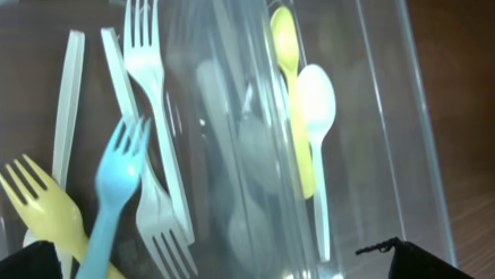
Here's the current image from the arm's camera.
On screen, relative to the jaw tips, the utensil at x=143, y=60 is higher.
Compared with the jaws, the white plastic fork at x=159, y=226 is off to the left.
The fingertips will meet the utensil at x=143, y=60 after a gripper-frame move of 2.2 inches left, 0.1 inches up and 7.0 inches forward.
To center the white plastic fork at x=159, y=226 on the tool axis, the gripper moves 1.8 inches left and 3.8 inches down.
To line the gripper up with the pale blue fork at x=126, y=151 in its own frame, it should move 2.6 inches left and 1.9 inches down.
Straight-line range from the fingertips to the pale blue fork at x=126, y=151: 6.4 inches.
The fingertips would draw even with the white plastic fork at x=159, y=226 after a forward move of 4.9 inches.
